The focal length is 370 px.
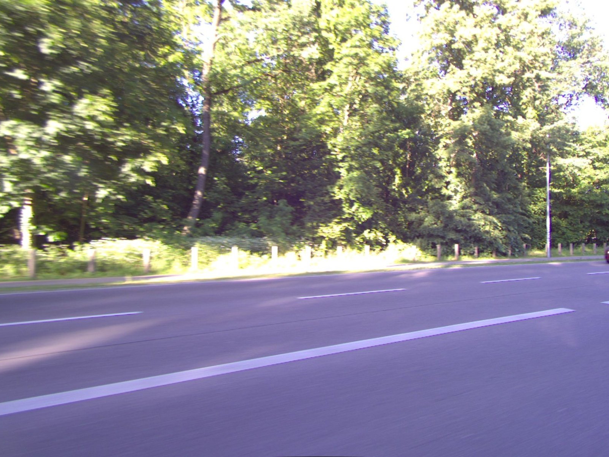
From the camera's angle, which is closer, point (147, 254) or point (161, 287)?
point (161, 287)

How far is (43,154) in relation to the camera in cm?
1057

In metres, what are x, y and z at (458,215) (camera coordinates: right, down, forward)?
(9.26, -0.73, 22.14)

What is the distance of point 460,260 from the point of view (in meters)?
17.9

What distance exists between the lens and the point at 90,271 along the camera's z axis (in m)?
12.6

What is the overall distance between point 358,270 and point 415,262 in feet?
16.6

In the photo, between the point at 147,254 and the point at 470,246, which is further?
the point at 470,246

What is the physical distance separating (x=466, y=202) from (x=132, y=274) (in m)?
19.4

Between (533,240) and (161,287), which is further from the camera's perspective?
(533,240)

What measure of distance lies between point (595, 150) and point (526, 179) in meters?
6.24

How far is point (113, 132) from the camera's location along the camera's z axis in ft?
34.9

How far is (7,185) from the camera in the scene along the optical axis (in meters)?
13.4

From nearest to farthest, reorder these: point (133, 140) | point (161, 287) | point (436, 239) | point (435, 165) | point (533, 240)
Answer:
point (161, 287) < point (133, 140) < point (436, 239) < point (435, 165) < point (533, 240)

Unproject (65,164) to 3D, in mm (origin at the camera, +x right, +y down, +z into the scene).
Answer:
(-6724, -1735, 10934)

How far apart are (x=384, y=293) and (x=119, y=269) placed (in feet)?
31.6

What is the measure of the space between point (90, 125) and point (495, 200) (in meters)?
22.8

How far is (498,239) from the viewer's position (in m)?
22.6

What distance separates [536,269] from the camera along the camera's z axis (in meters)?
13.4

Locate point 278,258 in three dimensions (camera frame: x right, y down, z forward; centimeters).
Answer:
(-115, 129, 1676)

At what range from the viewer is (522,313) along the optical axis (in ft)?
21.3

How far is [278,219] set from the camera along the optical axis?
18.7 meters

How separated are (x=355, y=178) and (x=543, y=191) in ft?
66.2

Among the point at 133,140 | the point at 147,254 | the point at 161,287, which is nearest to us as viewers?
the point at 161,287
